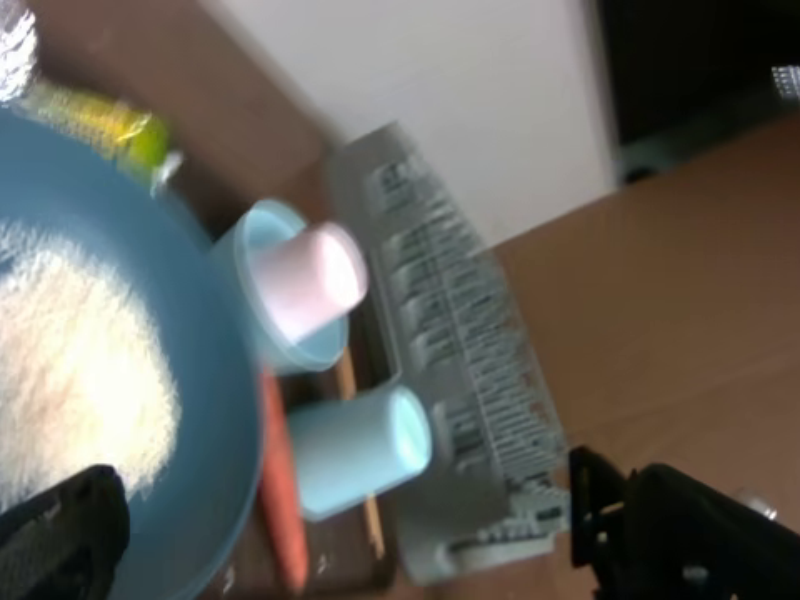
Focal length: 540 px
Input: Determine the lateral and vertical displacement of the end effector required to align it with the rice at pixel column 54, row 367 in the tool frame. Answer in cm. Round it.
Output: left: 14 / down: 6
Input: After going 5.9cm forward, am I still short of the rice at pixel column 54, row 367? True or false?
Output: True
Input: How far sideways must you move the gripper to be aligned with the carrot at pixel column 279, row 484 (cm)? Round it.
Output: left: 5
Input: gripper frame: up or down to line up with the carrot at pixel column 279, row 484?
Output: down
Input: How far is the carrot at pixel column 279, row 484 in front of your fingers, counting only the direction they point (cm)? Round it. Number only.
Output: 16
